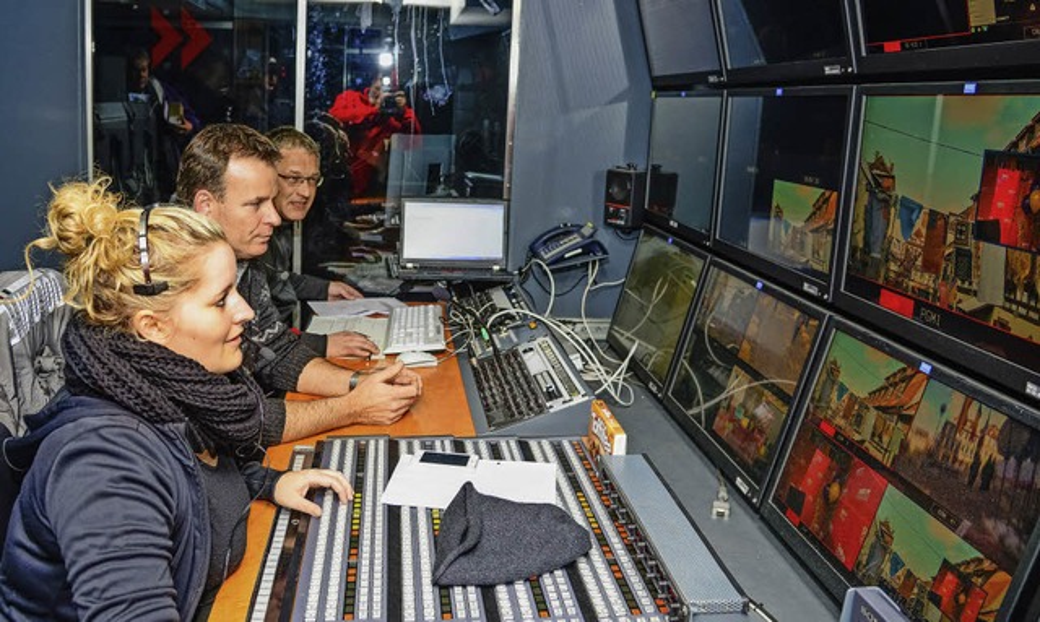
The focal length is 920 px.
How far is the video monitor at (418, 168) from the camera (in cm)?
402.0
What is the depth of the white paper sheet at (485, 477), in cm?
176.9
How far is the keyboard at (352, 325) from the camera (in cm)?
314.5
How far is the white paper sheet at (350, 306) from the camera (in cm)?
341.4
